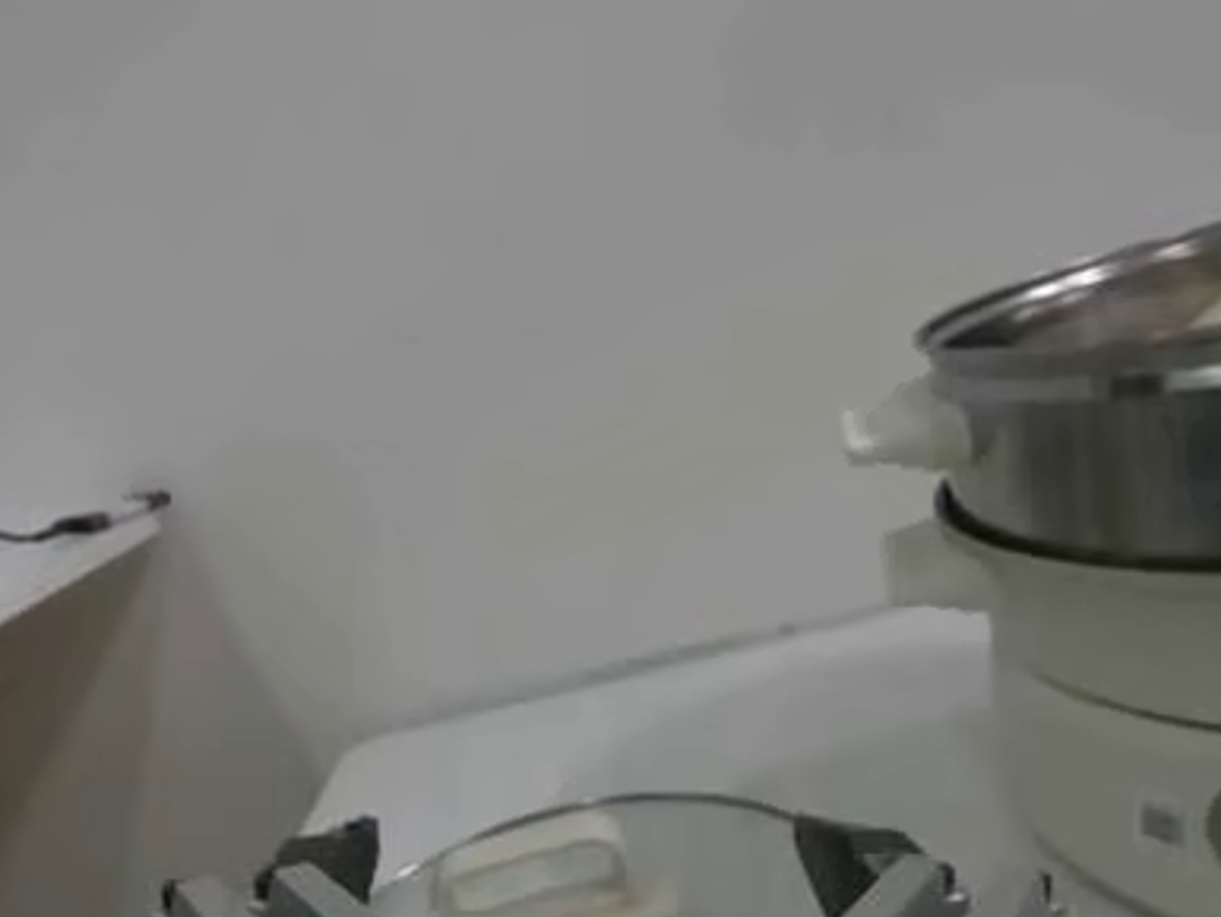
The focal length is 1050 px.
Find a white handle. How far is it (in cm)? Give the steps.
Pixel: (909, 434)
Edge pixels: (842, 423), (966, 423)
Size in the image = 966 - 842 = 124 px
True size ~ 4.8 cm
Distance from the camera = focal length * true size / size in the image = 1050 * 4.8 / 124 = 40.6 cm
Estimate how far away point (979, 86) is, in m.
0.64
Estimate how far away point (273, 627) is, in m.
0.78
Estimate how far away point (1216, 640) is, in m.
0.31
